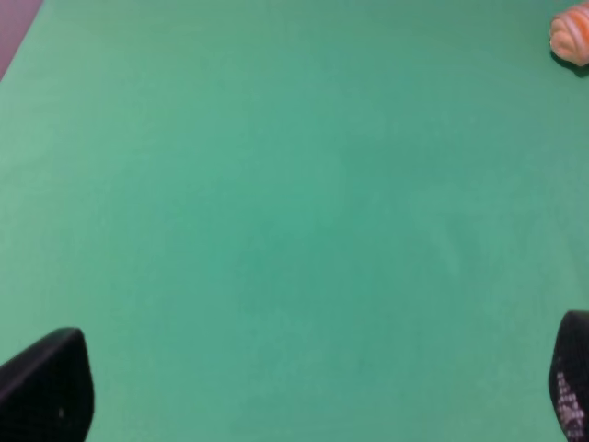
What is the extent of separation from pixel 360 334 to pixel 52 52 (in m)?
0.347

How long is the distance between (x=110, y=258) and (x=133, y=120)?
0.123 m

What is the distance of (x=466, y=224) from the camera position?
0.417m

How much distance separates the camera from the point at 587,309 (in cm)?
38.6

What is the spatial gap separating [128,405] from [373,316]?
16.2 centimetres

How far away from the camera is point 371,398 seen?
34.4cm

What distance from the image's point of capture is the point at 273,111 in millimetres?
461

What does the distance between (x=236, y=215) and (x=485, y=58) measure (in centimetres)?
27.9

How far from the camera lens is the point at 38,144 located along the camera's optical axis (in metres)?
0.427

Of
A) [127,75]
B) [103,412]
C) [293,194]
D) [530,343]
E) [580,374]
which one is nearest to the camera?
[580,374]

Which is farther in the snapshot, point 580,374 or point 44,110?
point 44,110

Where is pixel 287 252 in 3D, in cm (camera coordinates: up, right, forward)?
(-2.4, -0.4, 39.3)

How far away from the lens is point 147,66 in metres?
0.477

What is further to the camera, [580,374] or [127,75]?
[127,75]

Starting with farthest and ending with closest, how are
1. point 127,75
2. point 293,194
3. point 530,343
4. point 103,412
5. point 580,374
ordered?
point 127,75, point 293,194, point 530,343, point 103,412, point 580,374

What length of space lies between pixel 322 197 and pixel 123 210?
145mm

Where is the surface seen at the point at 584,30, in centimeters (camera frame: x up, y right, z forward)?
(16.2, 25.2, 48.8)

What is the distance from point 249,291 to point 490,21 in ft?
1.185

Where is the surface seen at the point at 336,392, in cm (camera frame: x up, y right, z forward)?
(-10.7, 2.6, 34.5)

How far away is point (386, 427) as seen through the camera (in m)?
0.336

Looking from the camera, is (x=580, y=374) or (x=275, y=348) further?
(x=275, y=348)

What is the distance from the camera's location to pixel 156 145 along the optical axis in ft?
1.424

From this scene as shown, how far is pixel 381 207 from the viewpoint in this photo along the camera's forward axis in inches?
16.48
